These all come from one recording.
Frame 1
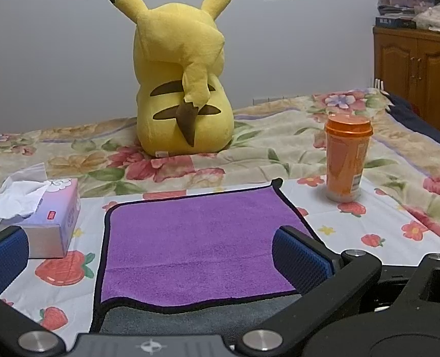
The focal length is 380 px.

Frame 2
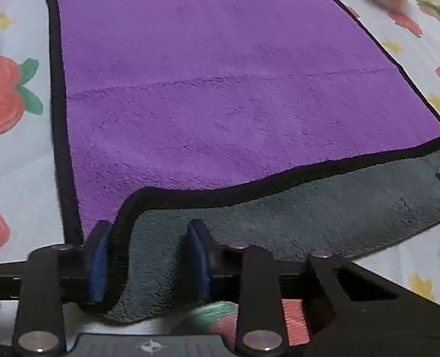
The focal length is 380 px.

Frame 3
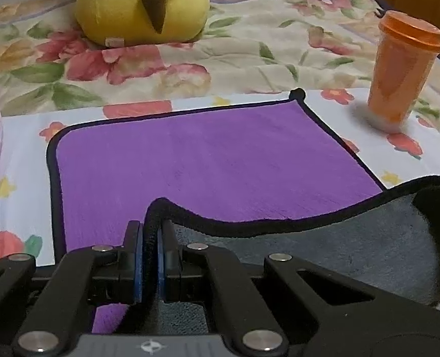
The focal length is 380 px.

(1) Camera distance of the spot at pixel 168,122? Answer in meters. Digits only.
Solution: 0.387
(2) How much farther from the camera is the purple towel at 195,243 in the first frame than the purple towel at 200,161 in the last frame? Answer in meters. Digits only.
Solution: 0.173
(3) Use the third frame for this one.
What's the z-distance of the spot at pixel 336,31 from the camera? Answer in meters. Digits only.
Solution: 0.776
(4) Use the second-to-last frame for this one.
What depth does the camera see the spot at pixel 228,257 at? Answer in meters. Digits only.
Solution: 0.107
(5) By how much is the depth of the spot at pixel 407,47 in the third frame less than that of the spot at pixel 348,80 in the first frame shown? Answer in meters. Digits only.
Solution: 1.676
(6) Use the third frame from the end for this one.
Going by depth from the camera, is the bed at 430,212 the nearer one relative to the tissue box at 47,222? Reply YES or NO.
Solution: NO
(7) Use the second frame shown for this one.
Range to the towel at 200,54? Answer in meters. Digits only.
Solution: 0.265
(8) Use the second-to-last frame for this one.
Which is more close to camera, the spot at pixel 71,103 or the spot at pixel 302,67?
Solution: spot at pixel 71,103
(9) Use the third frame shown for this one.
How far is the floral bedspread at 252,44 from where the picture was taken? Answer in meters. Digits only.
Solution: 0.636
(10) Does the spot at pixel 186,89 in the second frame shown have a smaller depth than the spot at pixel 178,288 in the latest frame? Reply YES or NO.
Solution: NO
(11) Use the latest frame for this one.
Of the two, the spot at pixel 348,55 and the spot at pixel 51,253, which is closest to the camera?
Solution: spot at pixel 51,253
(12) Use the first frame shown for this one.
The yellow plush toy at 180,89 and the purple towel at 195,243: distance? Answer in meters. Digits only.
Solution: 0.439
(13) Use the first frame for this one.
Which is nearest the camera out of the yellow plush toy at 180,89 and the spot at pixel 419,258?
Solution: spot at pixel 419,258
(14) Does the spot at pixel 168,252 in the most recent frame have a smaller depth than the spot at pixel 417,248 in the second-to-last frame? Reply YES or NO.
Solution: YES
